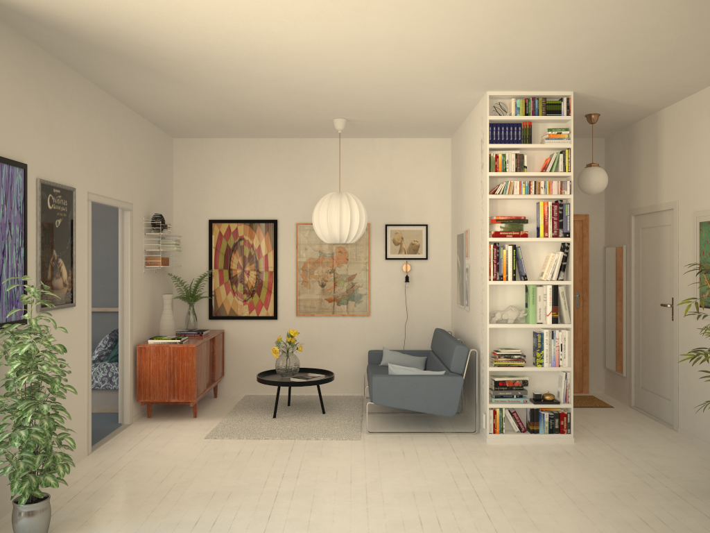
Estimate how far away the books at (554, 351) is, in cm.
516.3
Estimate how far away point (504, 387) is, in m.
5.16
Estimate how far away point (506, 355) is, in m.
5.17
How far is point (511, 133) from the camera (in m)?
5.18
